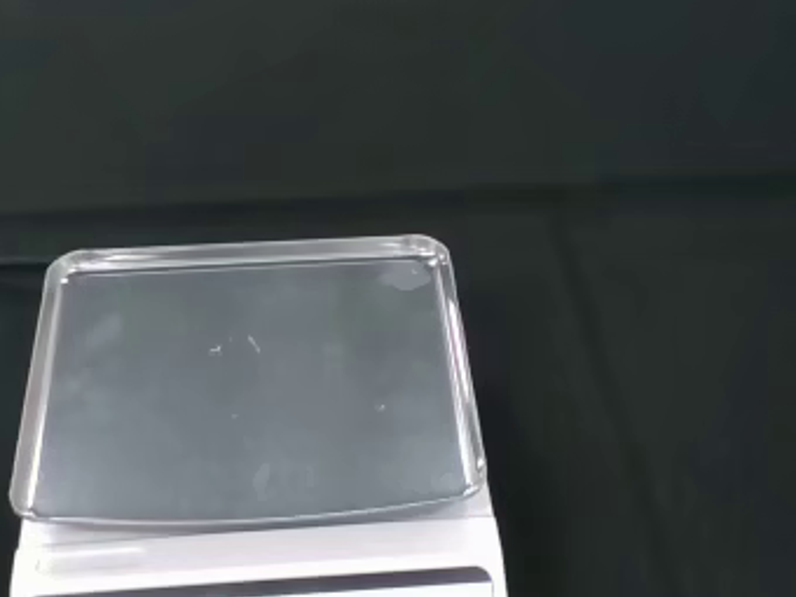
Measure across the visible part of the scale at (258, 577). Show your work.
True size ≈ 18.3 cm
Opposite edges: (23, 531), (488, 498)
Size in the image = √((488 - 23)² + (531 - 498)²) = 466 px
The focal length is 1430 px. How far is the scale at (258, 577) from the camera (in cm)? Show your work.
Distance from the camera = focal length × true size / size in the image = 1430 × 18.3 / 466 = 56.2 cm
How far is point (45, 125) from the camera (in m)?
0.863
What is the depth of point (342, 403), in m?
0.594
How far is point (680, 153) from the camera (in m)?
0.834
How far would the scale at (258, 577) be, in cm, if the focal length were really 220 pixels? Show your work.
Distance from the camera = focal length × true size / size in the image = 220 × 18.3 / 466 = 8.6 cm
